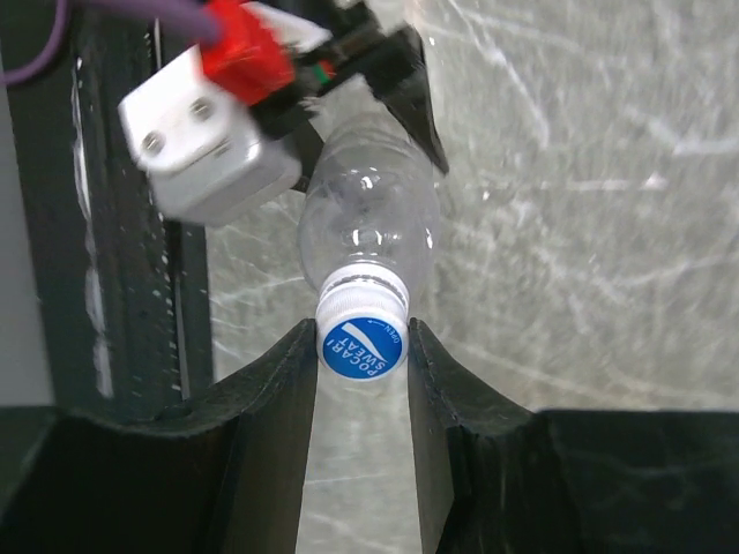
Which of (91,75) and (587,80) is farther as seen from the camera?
(587,80)

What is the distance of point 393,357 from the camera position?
0.139m

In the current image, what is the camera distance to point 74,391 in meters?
0.418

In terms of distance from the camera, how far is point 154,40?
381 millimetres

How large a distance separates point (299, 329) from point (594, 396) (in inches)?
16.40

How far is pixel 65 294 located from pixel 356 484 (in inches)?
12.82

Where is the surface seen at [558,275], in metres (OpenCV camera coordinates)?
(0.172, 0.001, 0.433)

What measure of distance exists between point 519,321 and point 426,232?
0.937 feet

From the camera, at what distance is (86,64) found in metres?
0.376

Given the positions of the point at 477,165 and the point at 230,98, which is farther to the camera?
the point at 477,165

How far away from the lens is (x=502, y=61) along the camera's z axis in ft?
1.311

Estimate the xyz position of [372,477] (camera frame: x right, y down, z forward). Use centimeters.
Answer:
(-0.6, 20.3, 45.2)

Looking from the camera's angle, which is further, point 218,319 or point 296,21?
point 218,319

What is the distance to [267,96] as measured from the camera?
0.125 m

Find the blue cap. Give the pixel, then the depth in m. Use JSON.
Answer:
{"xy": [363, 350], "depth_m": 0.138}

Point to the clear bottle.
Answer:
[367, 225]

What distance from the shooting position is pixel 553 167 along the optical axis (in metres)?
0.417

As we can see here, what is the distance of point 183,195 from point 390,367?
0.268 feet

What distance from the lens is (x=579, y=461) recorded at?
31mm
